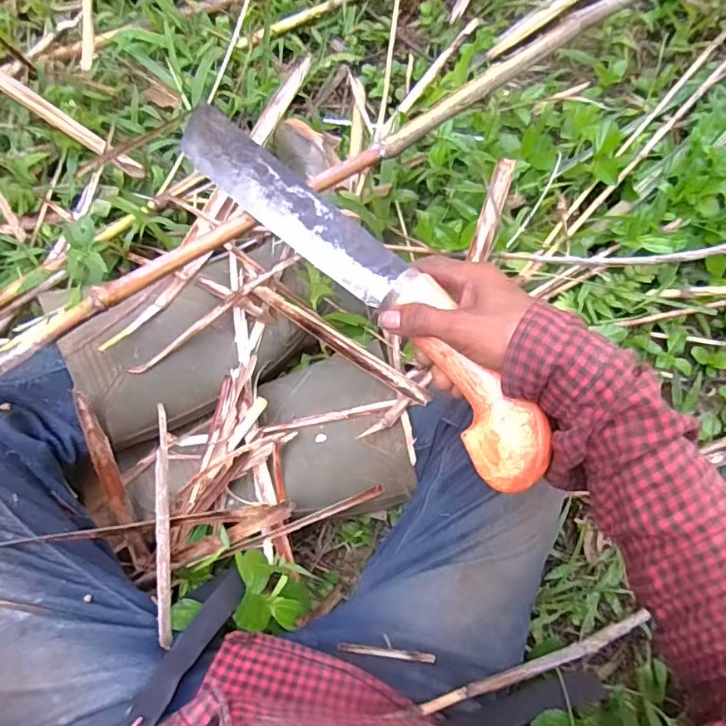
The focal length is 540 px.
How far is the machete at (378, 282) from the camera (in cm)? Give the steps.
Edge pixels: (204, 106), (546, 473)
Actual size ≈ 36.7 cm
Size in pixels = √((546 - 204)² + (473 - 106)²) = 502 px
Distance = focal length · actual size / size in pixels = 540 · 36.7 / 502 = 39.5 cm
